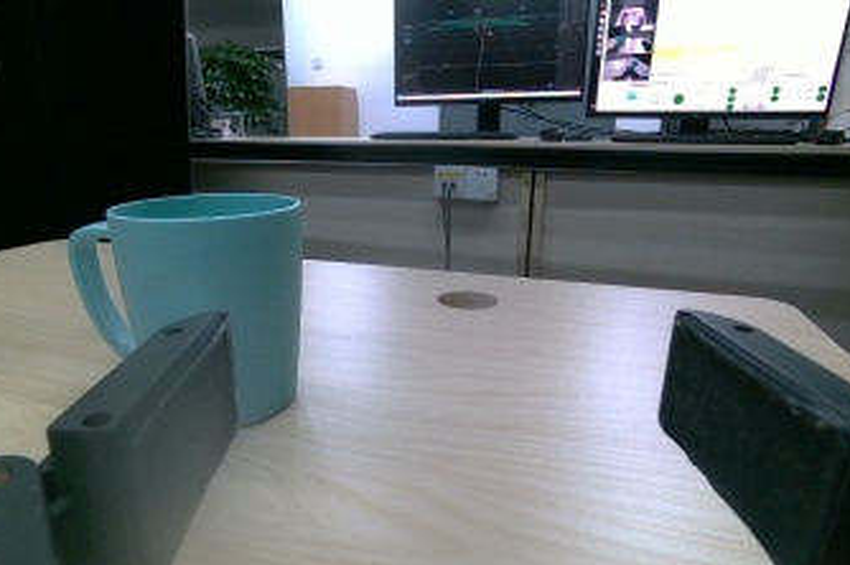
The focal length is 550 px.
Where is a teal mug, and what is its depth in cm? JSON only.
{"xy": [204, 248], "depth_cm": 22.2}
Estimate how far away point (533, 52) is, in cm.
161.9
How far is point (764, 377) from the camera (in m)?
0.075
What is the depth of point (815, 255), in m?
1.283
